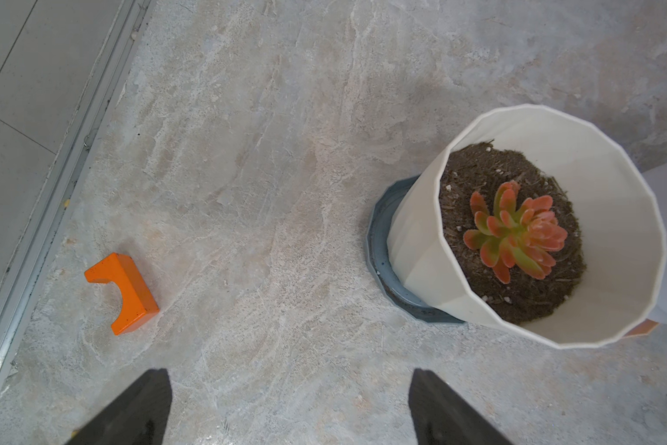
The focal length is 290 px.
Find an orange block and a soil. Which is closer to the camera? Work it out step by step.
Orange block: at (115, 269), depth ≈ 25.5 cm
Soil: at (480, 167), depth ≈ 22.6 cm
Compare the depths: 22.6 < 25.5
Closer to the camera: soil
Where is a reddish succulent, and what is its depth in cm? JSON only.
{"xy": [515, 238], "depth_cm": 19.3}
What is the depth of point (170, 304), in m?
0.274
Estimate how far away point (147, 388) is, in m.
0.082
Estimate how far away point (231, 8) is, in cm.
35.5
